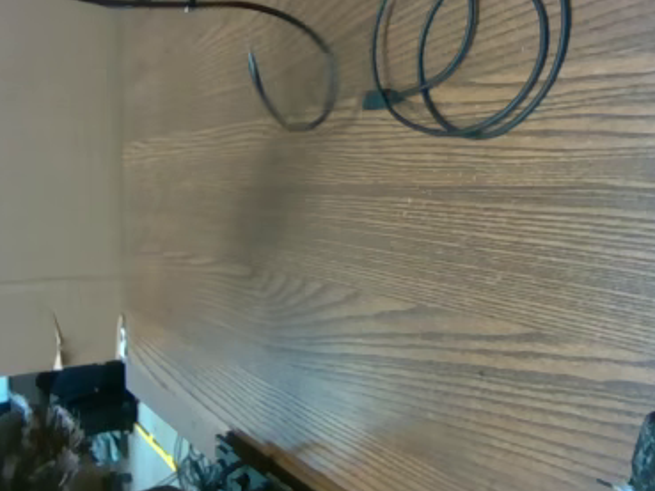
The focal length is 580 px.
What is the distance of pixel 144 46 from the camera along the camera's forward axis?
897mm

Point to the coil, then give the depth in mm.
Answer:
(478, 36), 379 mm

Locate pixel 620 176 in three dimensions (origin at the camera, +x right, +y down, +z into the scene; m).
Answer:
(0.160, -0.038, 0.305)

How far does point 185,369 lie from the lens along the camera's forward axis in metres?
0.811

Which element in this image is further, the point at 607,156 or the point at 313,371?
the point at 313,371

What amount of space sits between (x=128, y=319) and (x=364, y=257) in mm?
652

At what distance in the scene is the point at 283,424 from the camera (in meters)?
0.603

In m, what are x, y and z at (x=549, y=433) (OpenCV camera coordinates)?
(0.137, 0.116, 0.349)

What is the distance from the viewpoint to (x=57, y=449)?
97 millimetres

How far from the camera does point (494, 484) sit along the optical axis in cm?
38.6

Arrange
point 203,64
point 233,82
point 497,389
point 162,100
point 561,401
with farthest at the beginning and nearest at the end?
point 162,100 > point 203,64 > point 233,82 > point 497,389 > point 561,401

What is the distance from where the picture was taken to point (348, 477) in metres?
0.519

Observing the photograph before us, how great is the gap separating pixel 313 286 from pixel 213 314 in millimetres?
225

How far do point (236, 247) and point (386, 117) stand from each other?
0.931 feet

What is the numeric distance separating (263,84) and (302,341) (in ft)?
0.890

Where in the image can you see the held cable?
(331, 71)

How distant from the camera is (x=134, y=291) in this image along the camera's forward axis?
97.8cm

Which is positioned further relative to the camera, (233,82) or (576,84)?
(233,82)

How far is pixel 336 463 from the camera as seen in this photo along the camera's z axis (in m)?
0.533
